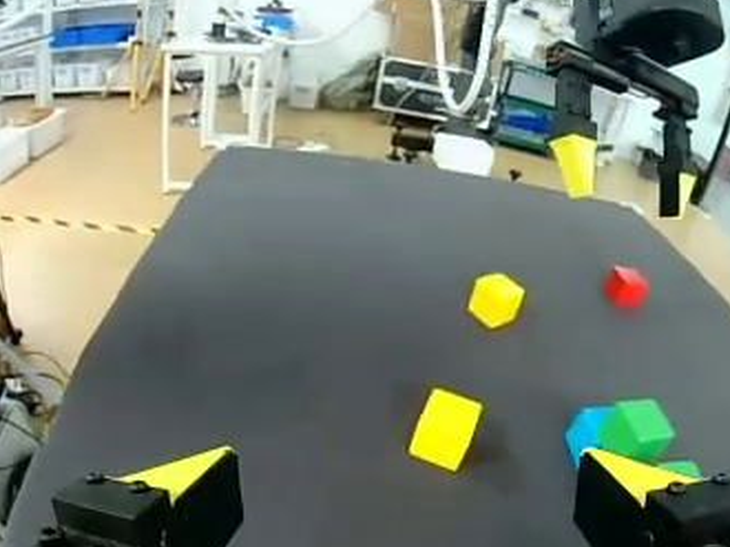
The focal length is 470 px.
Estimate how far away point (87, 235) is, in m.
1.64
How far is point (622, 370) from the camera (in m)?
0.37
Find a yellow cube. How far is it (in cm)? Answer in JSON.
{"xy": [445, 428], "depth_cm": 24.6}
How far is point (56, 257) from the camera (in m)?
1.47
